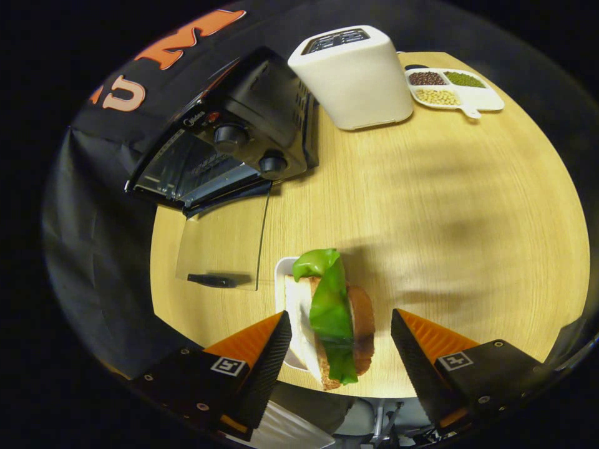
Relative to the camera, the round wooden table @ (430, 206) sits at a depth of 191 mm.
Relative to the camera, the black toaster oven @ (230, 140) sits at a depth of 173 mm.
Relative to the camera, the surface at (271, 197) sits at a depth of 314 mm.
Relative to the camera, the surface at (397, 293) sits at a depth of 185 mm.
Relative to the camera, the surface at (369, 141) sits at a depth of 254 mm.
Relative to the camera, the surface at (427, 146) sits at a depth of 208 mm.
